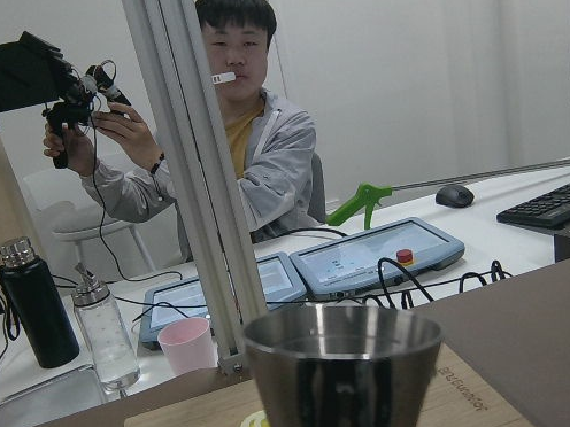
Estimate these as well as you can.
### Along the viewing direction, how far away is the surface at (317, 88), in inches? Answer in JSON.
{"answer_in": 100.2}

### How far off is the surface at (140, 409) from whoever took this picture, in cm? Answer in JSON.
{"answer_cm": 56.7}

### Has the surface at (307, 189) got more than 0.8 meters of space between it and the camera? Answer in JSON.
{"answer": true}

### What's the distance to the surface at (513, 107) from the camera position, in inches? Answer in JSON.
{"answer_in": 93.0}

